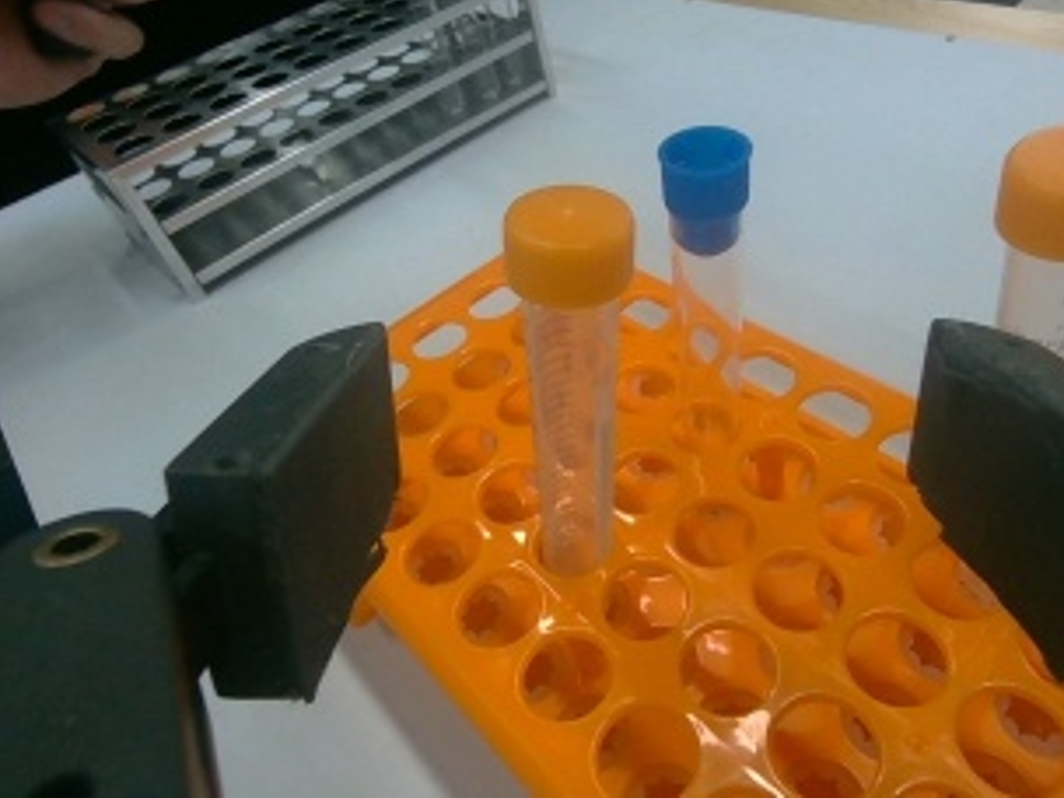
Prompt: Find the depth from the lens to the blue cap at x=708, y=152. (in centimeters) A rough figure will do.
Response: Depth: 13cm.

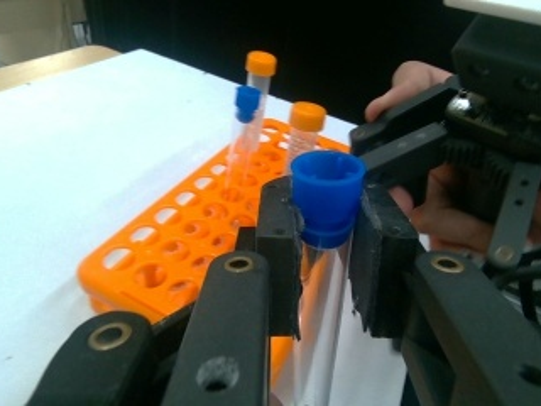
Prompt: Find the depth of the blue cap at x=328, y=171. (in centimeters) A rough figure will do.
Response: Depth: 10cm.

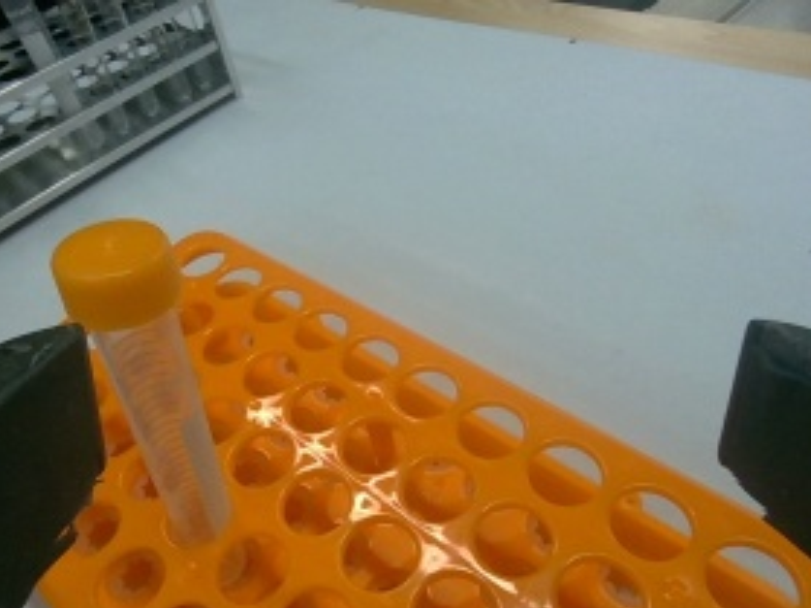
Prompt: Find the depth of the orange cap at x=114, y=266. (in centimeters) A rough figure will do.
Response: Depth: 11cm.

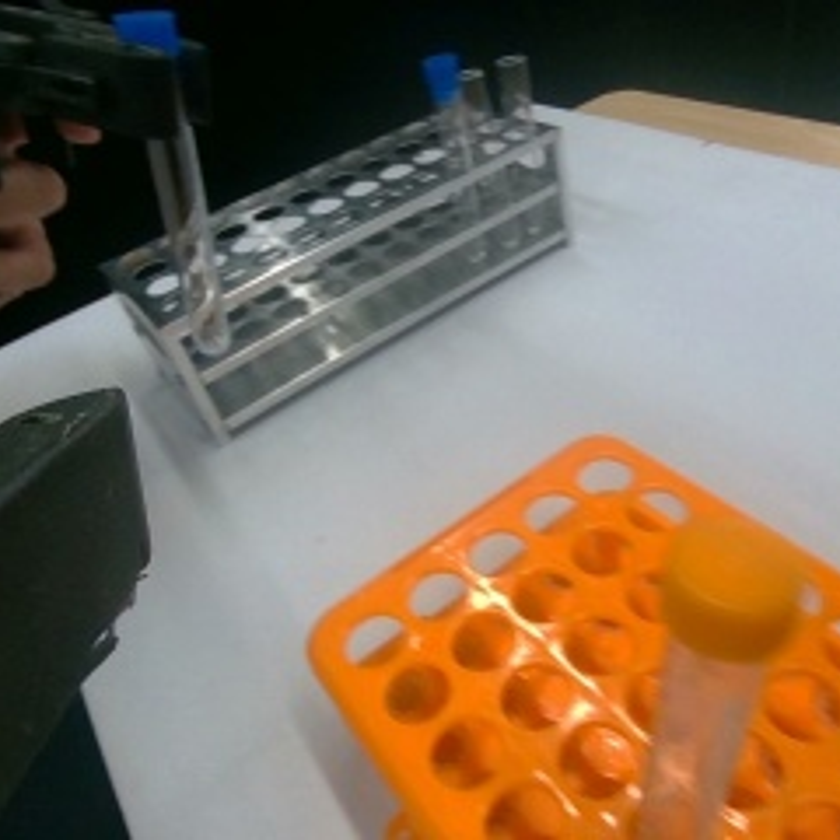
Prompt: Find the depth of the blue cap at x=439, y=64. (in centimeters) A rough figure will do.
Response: Depth: 38cm.

